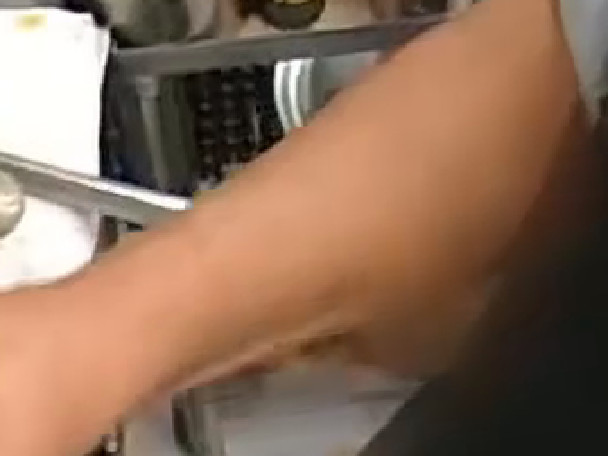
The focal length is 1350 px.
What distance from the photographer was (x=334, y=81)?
4.266ft

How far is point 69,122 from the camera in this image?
1.032 m

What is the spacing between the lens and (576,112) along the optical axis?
17.75 inches

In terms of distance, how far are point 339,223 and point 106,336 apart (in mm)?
88

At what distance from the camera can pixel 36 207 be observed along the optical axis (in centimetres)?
90.3

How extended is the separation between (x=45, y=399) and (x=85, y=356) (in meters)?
0.016

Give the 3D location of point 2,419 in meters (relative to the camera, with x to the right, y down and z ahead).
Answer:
(-0.080, 0.050, 0.361)

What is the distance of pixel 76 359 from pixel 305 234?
8.8 centimetres

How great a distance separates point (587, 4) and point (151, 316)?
0.617 feet

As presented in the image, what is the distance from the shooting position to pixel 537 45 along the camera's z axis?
0.459 m

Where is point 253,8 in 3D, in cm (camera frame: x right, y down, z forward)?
(-4.1, -18.1, 109.9)

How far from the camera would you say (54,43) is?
1.030 meters

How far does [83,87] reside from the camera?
1032mm

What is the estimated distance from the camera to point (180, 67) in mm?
1085

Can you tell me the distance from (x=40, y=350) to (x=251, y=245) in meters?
0.078

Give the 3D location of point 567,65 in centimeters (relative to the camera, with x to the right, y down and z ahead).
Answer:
(8.9, -5.5, 45.4)

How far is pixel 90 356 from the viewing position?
378mm
